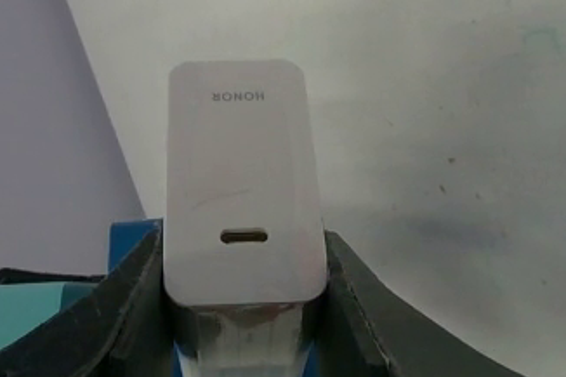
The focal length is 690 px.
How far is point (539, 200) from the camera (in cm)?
21.9
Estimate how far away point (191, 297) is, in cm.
11.7
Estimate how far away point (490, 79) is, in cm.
21.8
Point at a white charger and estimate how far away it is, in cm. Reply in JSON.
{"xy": [245, 264], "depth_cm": 12.0}
